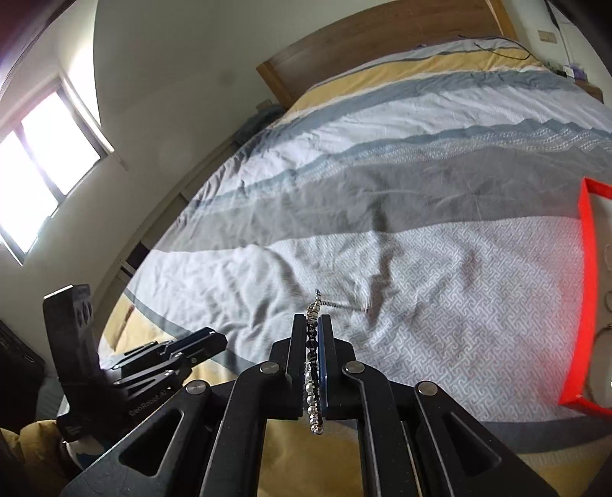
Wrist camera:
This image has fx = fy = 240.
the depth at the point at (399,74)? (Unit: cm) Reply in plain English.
From the lens, the point at (399,74) is about 79.4 cm away.
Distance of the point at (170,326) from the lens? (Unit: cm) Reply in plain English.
From the viewpoint of this photo, the point at (170,326) is 36.9 cm away.
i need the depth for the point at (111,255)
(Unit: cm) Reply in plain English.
From where the picture was taken, the point at (111,255) is about 102.9 cm away.
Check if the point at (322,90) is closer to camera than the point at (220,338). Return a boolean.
False
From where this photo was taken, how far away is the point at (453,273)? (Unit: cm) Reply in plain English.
In camera coordinates, the point at (453,273) has a depth of 18.0 cm.
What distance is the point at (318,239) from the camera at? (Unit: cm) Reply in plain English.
The depth at the point at (318,239) is 30.6 cm.
